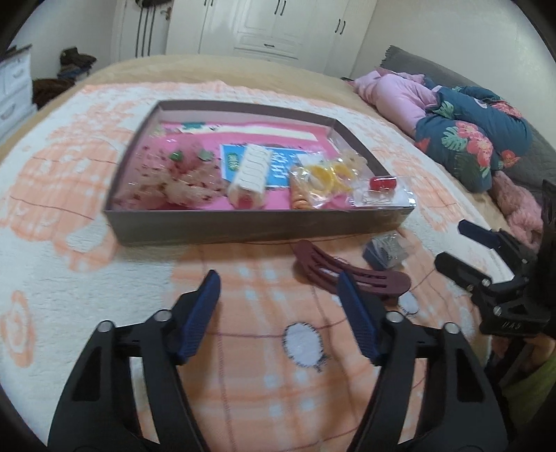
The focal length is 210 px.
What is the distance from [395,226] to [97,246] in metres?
0.30

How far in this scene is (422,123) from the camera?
582 mm

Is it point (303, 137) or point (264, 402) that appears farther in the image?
point (303, 137)

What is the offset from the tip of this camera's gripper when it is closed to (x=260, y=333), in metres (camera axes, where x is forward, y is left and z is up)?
(-0.011, 0.010, -0.034)

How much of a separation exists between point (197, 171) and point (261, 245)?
84 mm

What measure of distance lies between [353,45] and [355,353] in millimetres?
3163

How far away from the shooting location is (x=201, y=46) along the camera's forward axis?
167.4 cm

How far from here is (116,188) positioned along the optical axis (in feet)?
0.43

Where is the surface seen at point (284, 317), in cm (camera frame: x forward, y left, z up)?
(13.0, -0.5, -6.3)

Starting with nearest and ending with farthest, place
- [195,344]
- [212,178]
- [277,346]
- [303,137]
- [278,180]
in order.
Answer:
[195,344] < [277,346] < [212,178] < [278,180] < [303,137]

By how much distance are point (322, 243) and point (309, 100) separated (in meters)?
0.51

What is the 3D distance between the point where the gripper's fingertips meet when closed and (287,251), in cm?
4.6

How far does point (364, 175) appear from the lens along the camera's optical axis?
28.9cm

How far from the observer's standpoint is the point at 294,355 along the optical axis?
115 mm

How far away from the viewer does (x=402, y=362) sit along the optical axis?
0.05 metres

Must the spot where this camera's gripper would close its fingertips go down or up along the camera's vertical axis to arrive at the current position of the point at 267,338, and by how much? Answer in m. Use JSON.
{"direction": "down", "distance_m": 0.038}

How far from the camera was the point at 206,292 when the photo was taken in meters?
0.09

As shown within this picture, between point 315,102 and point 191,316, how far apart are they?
621 millimetres

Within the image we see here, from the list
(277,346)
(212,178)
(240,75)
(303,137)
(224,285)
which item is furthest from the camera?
(240,75)

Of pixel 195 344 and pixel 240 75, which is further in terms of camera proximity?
pixel 240 75

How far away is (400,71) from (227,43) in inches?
72.18

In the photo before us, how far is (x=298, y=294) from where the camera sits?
0.15 metres

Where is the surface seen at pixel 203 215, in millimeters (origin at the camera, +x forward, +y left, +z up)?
(134, 48, 4)

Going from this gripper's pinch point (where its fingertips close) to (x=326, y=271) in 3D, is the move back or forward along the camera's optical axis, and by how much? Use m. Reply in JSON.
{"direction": "forward", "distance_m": 0.030}

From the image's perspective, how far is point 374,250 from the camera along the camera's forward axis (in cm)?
17.8

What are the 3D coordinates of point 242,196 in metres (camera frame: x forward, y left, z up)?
(0.158, 0.026, 0.019)

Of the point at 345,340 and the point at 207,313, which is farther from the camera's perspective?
the point at 345,340
